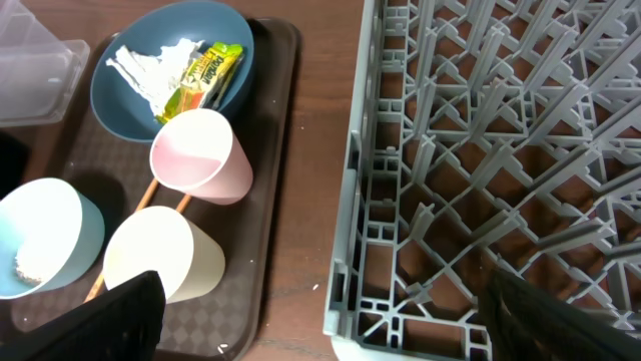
Which way, up or down in the image, would the pale whitish cup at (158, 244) have to slide to end up at the brown tray at (81, 154)? up
Would moving right or moving left take the gripper toward the brown tray at (81, 154)? left
Relative to the gripper, is the pale whitish cup on the right or the left in this photo? left
Is the brown tray at (81, 154) supposed to come closer to the camera or go farther from the camera to get to the pale whitish cup? closer
